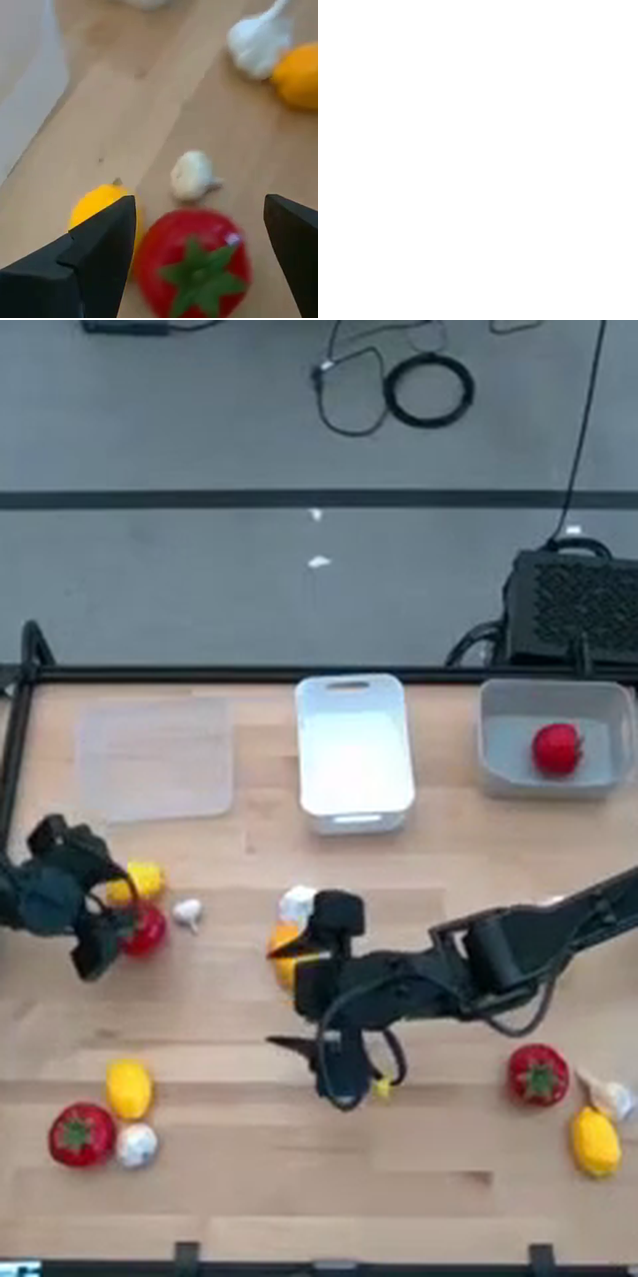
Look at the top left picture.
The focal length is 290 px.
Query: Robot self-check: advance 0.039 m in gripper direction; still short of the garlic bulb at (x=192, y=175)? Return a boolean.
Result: True
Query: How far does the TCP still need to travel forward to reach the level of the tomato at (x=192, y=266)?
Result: 0.021 m in the pointing direction.
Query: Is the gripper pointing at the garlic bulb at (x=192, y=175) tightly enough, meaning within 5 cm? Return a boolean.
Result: True
